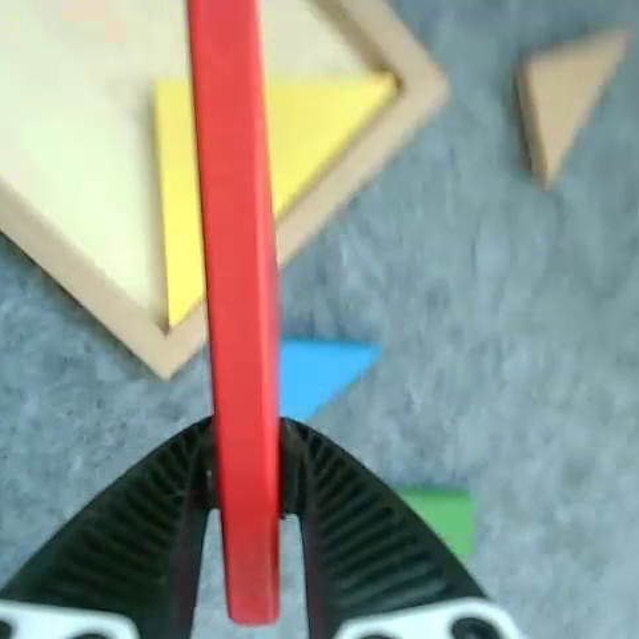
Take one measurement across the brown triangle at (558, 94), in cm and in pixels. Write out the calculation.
True span ≈ 2.6 cm
Edge pixels: (518, 72), (590, 112)
Span in pixels = √((590 - 518)² + (112 - 72)²) = 82 px
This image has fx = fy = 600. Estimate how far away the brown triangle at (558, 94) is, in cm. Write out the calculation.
Distance from the camera = focal length · true span / span in pixels = 600 · 2.6 / 82 = 19.0 cm
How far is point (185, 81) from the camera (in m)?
0.167
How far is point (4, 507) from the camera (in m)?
0.192
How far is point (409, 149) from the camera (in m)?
0.188
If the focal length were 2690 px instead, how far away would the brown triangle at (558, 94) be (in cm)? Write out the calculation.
Distance from the camera = focal length · true span / span in pixels = 2690 · 2.6 / 82 = 85.3 cm
